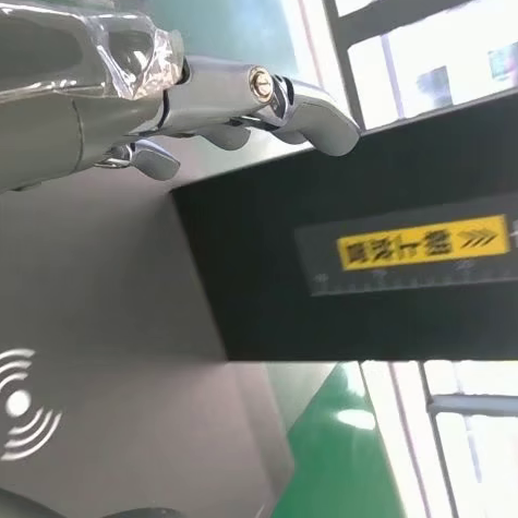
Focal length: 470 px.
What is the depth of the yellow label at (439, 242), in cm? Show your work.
Physical size ≈ 7.9 cm
Endpoints: (341, 256), (506, 233)
Size in pixels = √((506 − 341)² + (256 − 233)²) = 167 px
Distance from the camera = focal length × physical size / size in pixels = 470 × 7.9 / 167 = 22.2 cm
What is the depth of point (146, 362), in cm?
27.1
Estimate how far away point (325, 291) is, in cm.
27.0
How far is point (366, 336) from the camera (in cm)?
26.6
